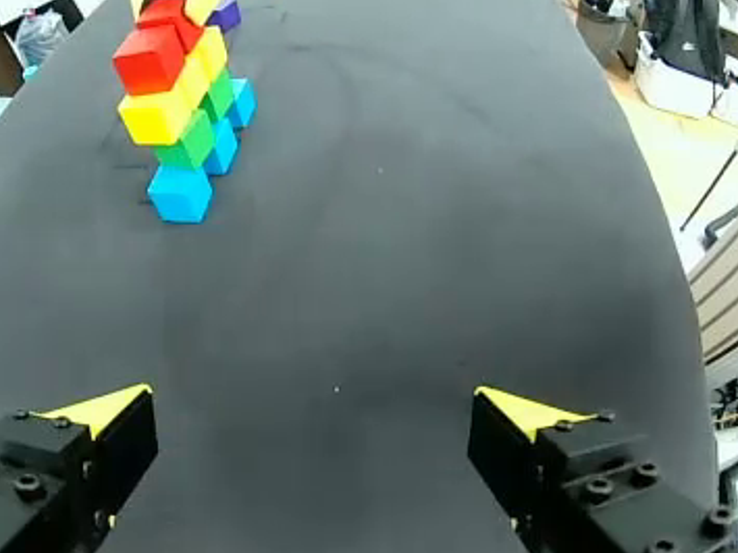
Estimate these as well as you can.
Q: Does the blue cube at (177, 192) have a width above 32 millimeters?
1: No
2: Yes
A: 2: Yes
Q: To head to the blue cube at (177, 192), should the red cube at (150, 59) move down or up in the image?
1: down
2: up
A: 1: down
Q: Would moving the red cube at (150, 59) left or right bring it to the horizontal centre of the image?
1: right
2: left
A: 1: right
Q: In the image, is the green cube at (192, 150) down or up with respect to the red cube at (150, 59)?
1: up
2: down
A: 2: down
